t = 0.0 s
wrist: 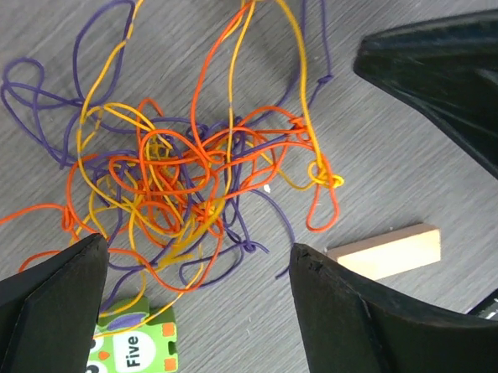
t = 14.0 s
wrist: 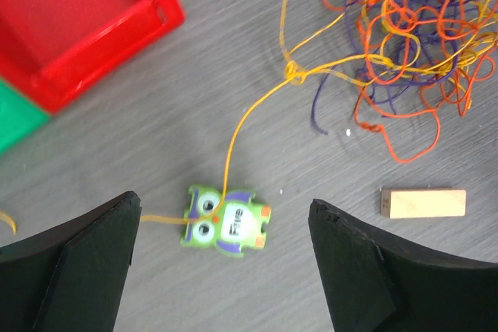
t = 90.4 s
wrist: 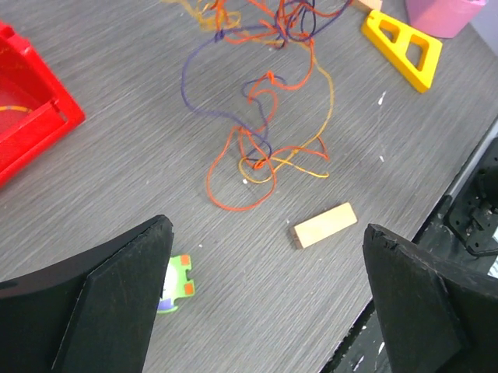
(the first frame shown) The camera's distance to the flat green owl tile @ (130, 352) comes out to 21.8cm.
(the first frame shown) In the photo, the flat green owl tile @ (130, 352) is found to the left of the gripper.
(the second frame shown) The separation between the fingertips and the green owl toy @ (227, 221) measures 9.6cm.
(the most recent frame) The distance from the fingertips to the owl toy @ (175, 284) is 17.2cm.
